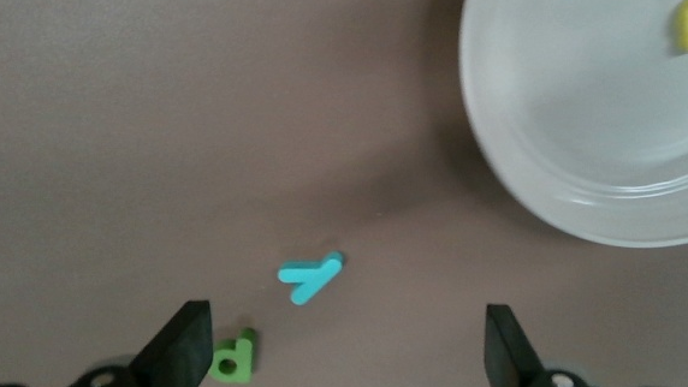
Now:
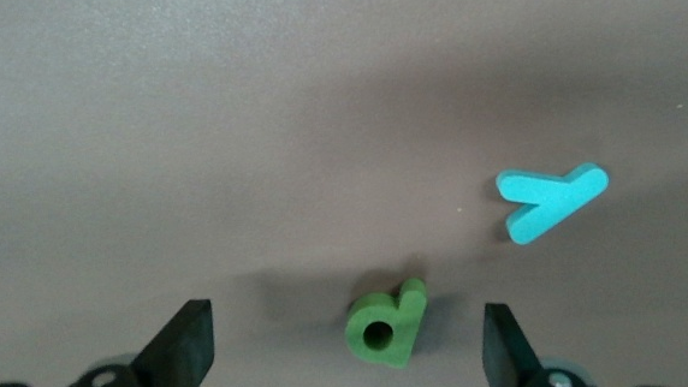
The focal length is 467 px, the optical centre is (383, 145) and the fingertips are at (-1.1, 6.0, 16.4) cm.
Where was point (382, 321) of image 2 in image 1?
[227, 358]
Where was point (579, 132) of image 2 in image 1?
[322, 237]
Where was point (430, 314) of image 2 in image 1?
[260, 347]
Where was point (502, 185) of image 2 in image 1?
[280, 275]
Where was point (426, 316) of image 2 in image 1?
[258, 349]
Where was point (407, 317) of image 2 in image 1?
[241, 354]
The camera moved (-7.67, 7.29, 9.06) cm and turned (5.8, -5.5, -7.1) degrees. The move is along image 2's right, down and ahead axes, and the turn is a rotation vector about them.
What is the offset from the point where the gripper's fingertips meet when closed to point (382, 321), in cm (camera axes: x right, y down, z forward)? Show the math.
In image 1: (227, 358)
Lens distortion: small
With the camera's turn undone = (227, 358) rotated by (-5.8, 5.5, 7.1) degrees = (241, 391)
Parallax in x = 241 - 382 = -141 px
Pixels from centre = 241 - 383 = -142 px
Depth = (focal length * move right - pixels from centre * move ahead) / parallax = (467 * (-7.67) - (-142) * 9.06) / (-141) = (-3581.89 - (-1286.52)) / (-141) = -2295.37 / (-141) = 16.3 cm
Right of the camera = (x - centre x) * depth / focal length = (382 - 383) * 16.3 / 467 = 0.0 cm
Down from the camera = (y - centre y) * depth / focal length = (321 - 145) * 16.3 / 467 = 6.1 cm
Offset = (right, down, depth) - fingertips = (0.0, 6.1, 16.3) - (-1.1, 6.0, 16.4) = (1.1, 0.1, -0.1) cm
Is that point where the fingertips would close? yes
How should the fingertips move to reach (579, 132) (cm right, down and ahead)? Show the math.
In image 1: (322, 237)
Lens distortion: small
With the camera's turn undone = (322, 237) rotated by (-5.8, 5.5, 7.1) degrees = (352, 280)
Parallax in x = 352 - 579 = -227 px
Pixels from centre = 352 - 383 = -31 px
Depth = (focal length * move right - pixels from centre * move ahead) / parallax = (467 * (-7.67) - (-31) * 9.06) / (-227) = (-3581.89 - (-280.86)) / (-227) = -3301.03 / (-227) = 14.5 cm
Right of the camera = (x - centre x) * depth / focal length = (579 - 383) * 14.5 / 467 = 6.1 cm
Down from the camera = (y - centre y) * depth / focal length = (132 - 145) * 14.5 / 467 = -0.4 cm
Offset = (right, down, depth) - fingertips = (6.1, -0.4, 14.5) - (-1.1, 6.0, 16.4) = (7.2, -6.4, -1.9) cm
Is that point where the fingertips would close? no
